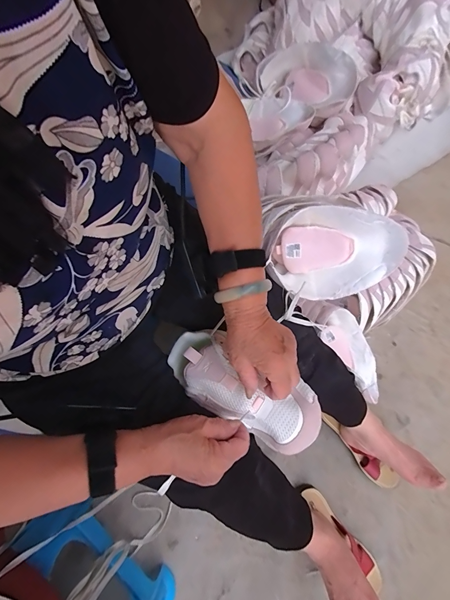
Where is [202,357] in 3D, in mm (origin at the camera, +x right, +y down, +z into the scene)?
(-30, 77, 400)

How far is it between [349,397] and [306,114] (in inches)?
23.40

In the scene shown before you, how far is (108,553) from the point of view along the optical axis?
0.518m

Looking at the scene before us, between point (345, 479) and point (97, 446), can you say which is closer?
point (97, 446)

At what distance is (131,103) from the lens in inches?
9.21

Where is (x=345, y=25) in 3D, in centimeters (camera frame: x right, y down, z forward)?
(35.5, -80.8, 88.0)

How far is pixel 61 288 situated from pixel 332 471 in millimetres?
706

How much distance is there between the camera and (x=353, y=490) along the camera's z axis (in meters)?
0.671

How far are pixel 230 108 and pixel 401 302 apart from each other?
1.951 ft

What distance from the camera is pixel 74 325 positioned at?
310 millimetres

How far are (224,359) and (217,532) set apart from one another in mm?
495

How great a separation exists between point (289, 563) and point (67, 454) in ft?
2.037

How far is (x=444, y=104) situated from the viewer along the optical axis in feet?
3.223

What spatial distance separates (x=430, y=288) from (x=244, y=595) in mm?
865

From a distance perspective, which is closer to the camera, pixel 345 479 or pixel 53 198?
pixel 53 198

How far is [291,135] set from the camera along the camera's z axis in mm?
660

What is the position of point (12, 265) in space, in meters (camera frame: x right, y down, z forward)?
(-0.148, -0.024, 0.208)

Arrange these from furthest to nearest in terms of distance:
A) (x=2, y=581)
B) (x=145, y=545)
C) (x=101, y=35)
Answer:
(x=145, y=545) > (x=2, y=581) > (x=101, y=35)

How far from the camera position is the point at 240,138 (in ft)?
0.973

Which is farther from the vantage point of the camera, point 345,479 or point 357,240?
point 345,479

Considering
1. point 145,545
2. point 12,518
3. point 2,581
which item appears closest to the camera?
point 12,518

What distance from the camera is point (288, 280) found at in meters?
0.521

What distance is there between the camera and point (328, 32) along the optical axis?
86.5 centimetres
